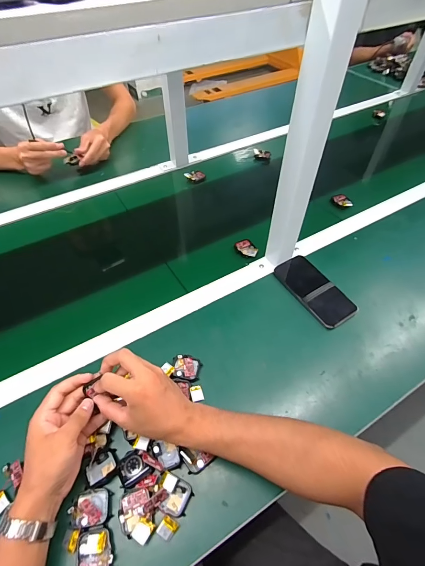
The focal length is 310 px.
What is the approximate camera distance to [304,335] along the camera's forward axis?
51.9 cm

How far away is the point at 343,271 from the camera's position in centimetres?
61.7

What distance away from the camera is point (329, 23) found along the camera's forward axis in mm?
320

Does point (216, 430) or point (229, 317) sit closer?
point (216, 430)

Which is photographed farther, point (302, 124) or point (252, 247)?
point (252, 247)

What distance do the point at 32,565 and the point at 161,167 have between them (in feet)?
2.592

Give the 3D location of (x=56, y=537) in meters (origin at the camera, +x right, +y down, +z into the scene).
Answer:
(-0.179, 0.292, 0.351)

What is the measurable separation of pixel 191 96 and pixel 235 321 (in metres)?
2.290

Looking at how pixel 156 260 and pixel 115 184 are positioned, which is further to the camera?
pixel 156 260

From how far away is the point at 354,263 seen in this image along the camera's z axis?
0.618 m

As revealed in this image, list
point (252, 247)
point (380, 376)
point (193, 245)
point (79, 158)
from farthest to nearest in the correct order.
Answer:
1. point (193, 245)
2. point (79, 158)
3. point (252, 247)
4. point (380, 376)

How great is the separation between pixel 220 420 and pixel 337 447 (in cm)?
13.8

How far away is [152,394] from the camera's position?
1.199 ft

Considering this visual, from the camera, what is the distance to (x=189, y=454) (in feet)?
1.322

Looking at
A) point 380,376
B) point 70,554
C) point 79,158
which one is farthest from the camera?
point 79,158

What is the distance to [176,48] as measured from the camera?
0.953 ft

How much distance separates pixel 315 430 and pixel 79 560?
30.3cm

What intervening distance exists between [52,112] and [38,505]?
100.2 cm

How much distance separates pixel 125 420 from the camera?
0.369 metres

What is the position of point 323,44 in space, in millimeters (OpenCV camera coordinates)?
(122, -261, 335)

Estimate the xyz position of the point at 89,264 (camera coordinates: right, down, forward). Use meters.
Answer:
(-0.440, -0.068, 1.097)

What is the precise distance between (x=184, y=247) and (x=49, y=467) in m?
0.791

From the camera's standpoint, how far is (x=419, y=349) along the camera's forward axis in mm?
508
